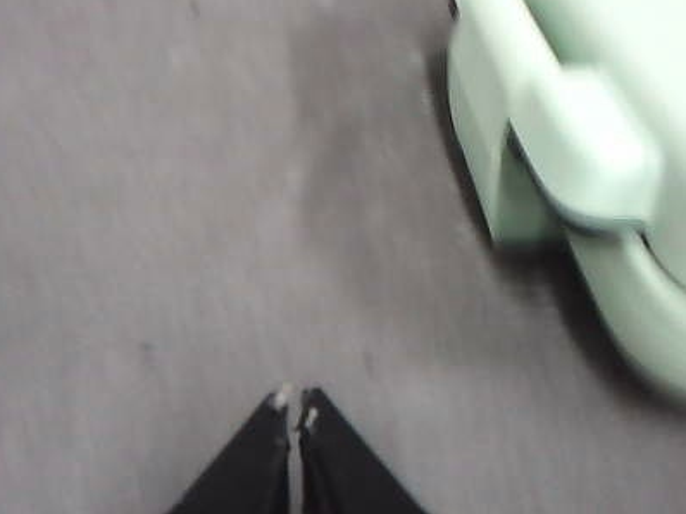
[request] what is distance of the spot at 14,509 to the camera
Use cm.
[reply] 21.1 centimeters.
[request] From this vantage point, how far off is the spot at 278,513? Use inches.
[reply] 4.0 inches.
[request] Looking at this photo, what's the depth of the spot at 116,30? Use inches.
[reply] 16.0 inches.
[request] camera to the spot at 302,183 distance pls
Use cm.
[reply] 32.5 centimeters.
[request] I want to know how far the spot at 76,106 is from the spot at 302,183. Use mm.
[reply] 116 millimeters.
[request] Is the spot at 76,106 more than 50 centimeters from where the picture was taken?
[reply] No.
